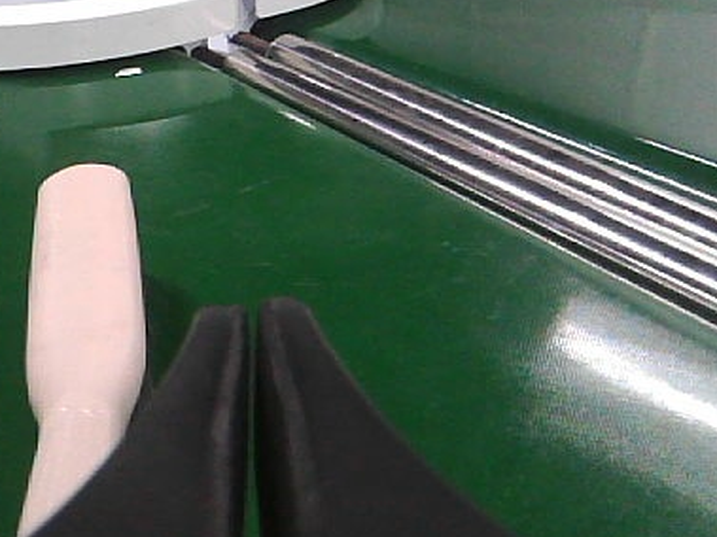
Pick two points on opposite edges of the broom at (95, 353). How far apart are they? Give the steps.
Physical size ≈ 4.1 cm
Edges: (25, 351), (144, 356)
Size in the image = √((144 - 25)² + (356 - 351)²) = 119 px
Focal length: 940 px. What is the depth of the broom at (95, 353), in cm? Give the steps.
Distance = focal length × physical size / size in the image = 940 × 4.1 / 119 = 32.4 cm
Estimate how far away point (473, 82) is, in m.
0.647
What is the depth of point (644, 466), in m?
0.329
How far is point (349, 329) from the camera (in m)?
0.400
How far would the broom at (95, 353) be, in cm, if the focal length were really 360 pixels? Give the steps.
Distance = focal length × physical size / size in the image = 360 × 4.1 / 119 = 12.4 cm
